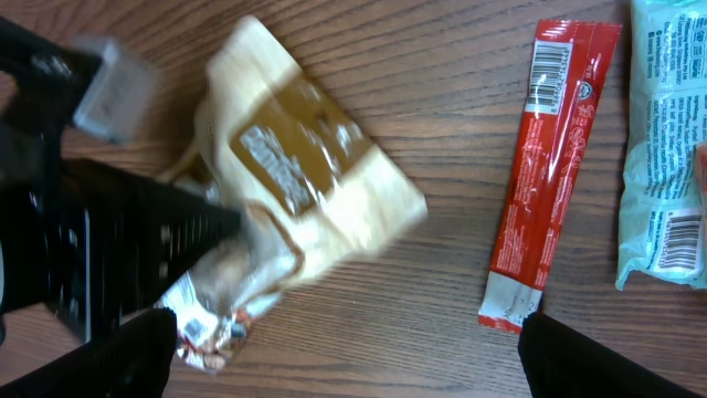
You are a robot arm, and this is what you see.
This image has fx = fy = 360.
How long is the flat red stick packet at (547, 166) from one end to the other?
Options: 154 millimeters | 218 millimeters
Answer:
154 millimeters
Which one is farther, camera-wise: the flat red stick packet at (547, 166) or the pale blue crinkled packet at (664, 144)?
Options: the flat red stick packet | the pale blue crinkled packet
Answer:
the flat red stick packet
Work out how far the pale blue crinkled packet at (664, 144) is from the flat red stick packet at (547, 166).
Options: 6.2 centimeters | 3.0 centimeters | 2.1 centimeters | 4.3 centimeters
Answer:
4.3 centimeters
